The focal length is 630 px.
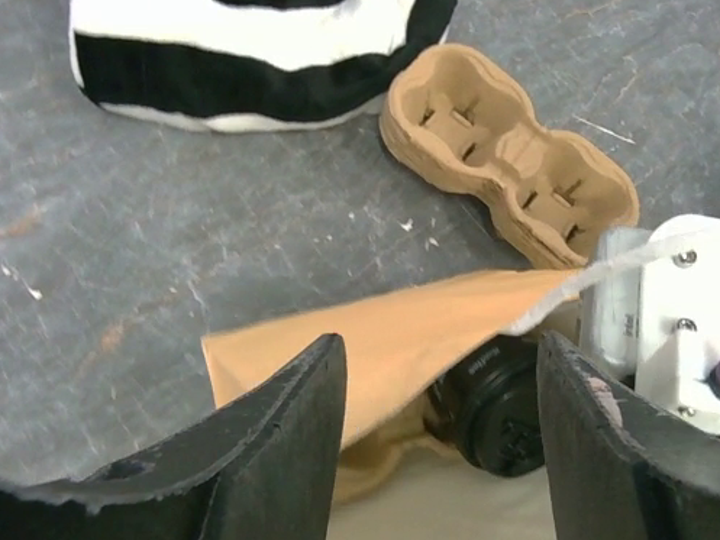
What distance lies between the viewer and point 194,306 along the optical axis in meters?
0.466

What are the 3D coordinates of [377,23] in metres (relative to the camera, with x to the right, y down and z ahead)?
(0.015, -0.192, 0.490)

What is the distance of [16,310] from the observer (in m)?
0.445

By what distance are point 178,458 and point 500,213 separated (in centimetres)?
41.6

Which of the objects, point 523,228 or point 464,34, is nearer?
point 523,228

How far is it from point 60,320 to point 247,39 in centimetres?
23.0

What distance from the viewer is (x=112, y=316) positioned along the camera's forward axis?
0.454 meters

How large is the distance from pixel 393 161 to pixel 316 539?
17.30 inches

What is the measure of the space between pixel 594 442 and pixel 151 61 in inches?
16.88

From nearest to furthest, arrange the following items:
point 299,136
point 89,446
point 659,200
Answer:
point 89,446, point 299,136, point 659,200

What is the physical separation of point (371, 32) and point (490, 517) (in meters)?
0.379

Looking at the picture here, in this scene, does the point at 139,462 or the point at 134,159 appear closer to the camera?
the point at 139,462

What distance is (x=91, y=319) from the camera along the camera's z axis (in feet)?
1.481

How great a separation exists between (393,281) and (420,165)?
3.67 inches

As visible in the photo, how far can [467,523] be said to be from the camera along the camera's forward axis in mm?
448

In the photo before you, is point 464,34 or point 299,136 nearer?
point 299,136

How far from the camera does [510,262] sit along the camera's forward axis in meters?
0.519

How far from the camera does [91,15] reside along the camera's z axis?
42.7cm

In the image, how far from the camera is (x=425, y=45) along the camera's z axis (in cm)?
50.0

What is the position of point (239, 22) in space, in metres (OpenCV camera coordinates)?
(-0.084, -0.176, 0.459)

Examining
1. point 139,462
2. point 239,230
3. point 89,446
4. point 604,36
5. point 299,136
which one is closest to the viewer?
point 139,462

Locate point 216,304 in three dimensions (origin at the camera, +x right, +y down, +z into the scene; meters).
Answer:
(-0.101, 0.025, 0.469)

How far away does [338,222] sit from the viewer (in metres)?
0.504
